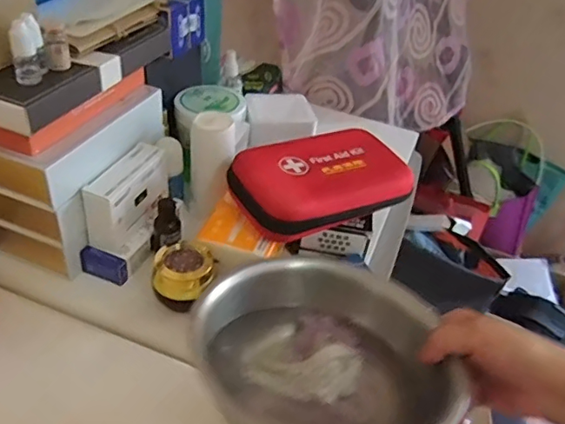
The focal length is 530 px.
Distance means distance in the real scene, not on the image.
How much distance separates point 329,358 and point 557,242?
1.678 metres

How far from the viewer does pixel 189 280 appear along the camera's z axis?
21.10 inches

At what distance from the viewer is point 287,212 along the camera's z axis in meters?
0.553

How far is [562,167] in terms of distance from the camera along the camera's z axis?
1.727 metres

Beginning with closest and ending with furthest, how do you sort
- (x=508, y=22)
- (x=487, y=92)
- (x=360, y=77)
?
(x=360, y=77) < (x=508, y=22) < (x=487, y=92)

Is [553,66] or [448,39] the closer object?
[448,39]

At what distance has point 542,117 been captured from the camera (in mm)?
1704

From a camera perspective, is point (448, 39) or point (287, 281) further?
point (448, 39)

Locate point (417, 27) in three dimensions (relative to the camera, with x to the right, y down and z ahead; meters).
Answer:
(0.263, -0.359, 1.025)

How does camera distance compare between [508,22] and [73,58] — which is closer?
[73,58]

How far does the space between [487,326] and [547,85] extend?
4.980ft

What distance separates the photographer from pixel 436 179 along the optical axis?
5.457 ft

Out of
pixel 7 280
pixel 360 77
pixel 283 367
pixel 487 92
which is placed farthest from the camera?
pixel 487 92

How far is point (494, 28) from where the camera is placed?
165.3 cm

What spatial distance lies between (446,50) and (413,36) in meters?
0.130

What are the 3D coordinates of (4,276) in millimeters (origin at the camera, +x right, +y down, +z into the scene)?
(-304, 71, 576)

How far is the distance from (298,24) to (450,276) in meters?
0.708

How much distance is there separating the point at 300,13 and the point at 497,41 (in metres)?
1.170

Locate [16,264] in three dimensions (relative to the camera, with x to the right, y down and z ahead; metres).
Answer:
(-0.298, 0.059, 0.590)

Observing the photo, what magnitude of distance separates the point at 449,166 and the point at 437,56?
0.606 metres

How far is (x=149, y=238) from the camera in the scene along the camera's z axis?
61.2 cm

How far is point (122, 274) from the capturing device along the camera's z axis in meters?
0.572

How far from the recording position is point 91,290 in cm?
57.1
